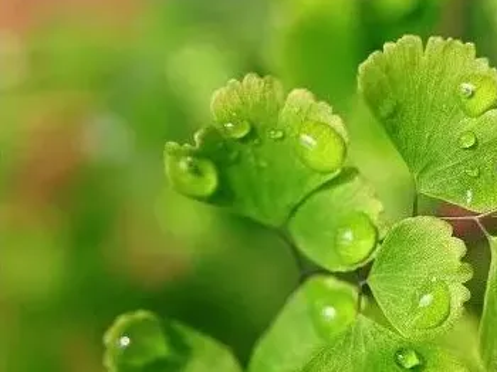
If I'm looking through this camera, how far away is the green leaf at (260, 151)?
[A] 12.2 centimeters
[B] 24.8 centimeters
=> A
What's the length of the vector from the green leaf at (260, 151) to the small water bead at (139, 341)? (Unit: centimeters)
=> 1.6 centimeters
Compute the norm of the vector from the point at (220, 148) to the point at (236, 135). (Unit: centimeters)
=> 0.2 centimeters
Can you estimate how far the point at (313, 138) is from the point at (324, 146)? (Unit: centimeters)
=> 0.1 centimeters
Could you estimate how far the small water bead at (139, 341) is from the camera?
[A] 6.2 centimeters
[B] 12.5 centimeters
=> B
